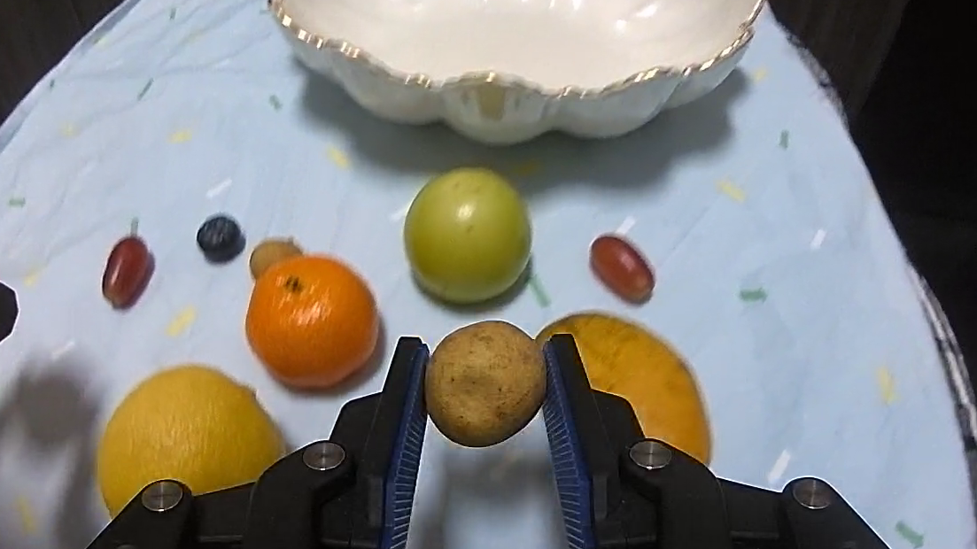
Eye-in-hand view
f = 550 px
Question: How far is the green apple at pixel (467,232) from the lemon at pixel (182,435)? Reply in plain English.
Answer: 0.112 meters

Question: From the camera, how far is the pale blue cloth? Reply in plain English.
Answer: Close to 0.231 meters.

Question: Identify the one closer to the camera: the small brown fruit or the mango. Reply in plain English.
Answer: It looks like the small brown fruit is nearer.

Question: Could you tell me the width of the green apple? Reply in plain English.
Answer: I'd put it at 0.047 meters.

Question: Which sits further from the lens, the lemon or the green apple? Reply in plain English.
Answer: The green apple is further away.

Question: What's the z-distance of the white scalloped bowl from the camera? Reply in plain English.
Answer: Around 0.358 meters.

